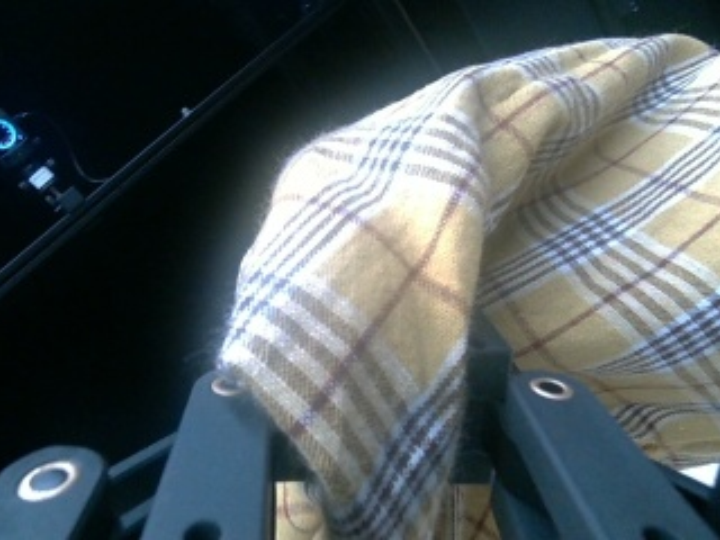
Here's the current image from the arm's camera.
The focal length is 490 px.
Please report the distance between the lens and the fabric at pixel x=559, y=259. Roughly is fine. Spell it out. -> ten centimetres
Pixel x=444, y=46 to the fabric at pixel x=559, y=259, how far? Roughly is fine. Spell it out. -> one hundred fifty-five centimetres
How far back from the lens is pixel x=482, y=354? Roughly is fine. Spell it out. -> eight centimetres
